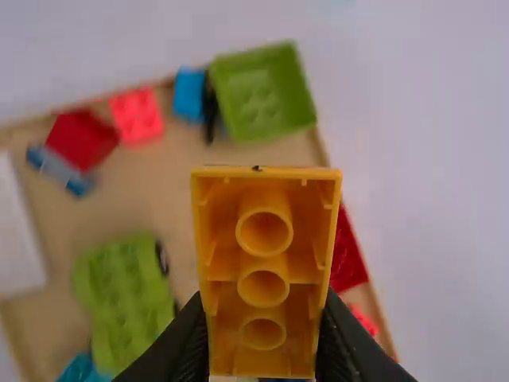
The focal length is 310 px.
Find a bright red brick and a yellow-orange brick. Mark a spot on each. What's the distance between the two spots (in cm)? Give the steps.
Bright red brick: at (137, 115), depth ~ 22.6 cm
Yellow-orange brick: at (267, 318), depth ~ 8.4 cm
Gap in the image plane ~ 12.9 cm
Depth gap = 22.6 - 8.4 = 14.2 cm
Straight-line distance = sqrt(gap in the image plane**2 + depth gap**2) = sqrt(12.9**2 + 14.2**2) = 19.2 cm
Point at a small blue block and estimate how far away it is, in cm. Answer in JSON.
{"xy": [188, 94], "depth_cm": 22.3}
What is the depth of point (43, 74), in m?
0.237
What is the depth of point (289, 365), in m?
0.088
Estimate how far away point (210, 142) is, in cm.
25.3
